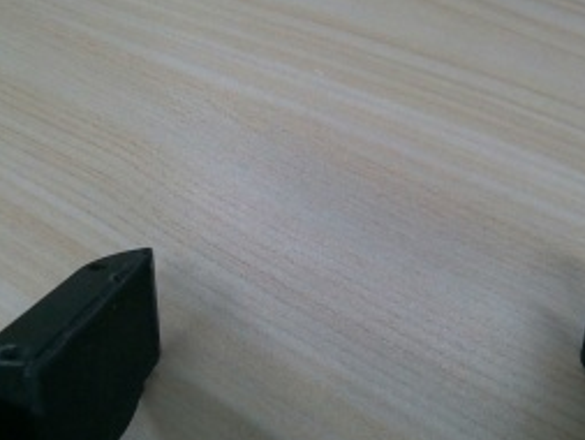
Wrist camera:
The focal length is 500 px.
**Using depth, how far is the spot at 292,258 from the spot at 179,306?
A: 2.7 cm B: 1.3 cm**
A: 2.7 cm

**Depth to the spot at 179,306, please.
A: 10.9 cm B: 17.0 cm**
A: 10.9 cm

**20 cm: is the spot at 539,248 farther than that from the camera?
A: Yes B: No**
B: No

**What is the depth value of the spot at 438,202?
A: 22.1 cm B: 11.8 cm**
B: 11.8 cm

**Is the spot at 292,258 more in the foreground than the spot at 65,110?
A: No B: Yes**
B: Yes

**How far back from the lens is the spot at 40,214?
A: 22.2 cm B: 12.2 cm**
B: 12.2 cm

**Where along the depth axis is the spot at 167,154, counting from the camera?
A: 19.2 cm B: 8.7 cm C: 5.8 cm D: 12.9 cm**
D: 12.9 cm

